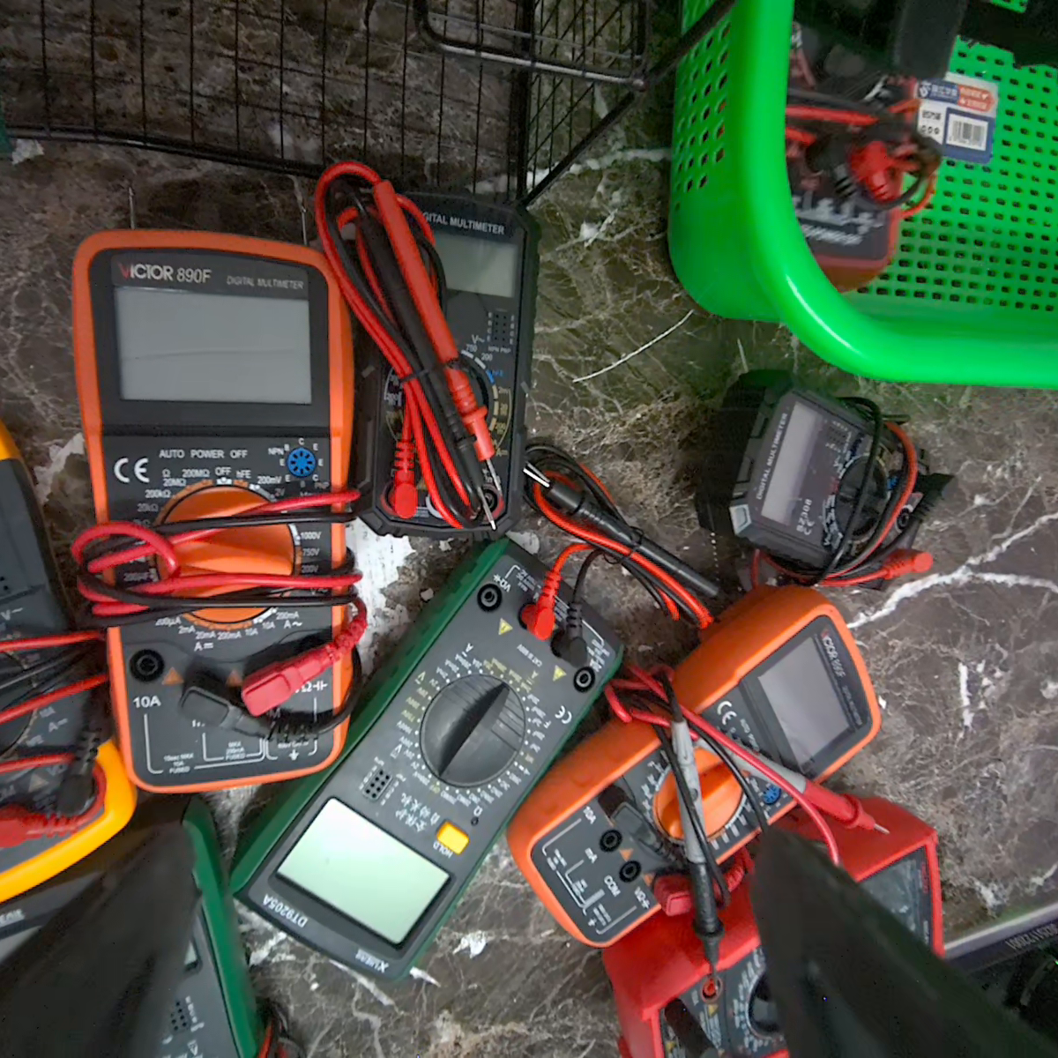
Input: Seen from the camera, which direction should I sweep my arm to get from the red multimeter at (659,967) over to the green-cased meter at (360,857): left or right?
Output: left
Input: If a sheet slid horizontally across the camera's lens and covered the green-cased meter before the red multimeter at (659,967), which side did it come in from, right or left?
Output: left
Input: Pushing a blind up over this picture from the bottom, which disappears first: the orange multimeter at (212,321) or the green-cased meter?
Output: the green-cased meter
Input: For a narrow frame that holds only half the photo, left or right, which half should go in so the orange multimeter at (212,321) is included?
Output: left
